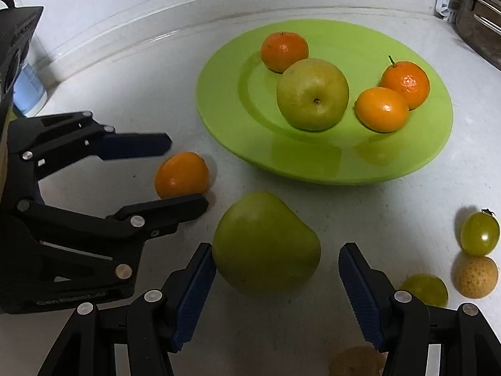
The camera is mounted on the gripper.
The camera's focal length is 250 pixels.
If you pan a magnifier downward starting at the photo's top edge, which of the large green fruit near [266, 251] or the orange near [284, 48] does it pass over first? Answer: the orange
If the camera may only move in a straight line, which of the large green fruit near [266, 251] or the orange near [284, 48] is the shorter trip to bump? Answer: the large green fruit
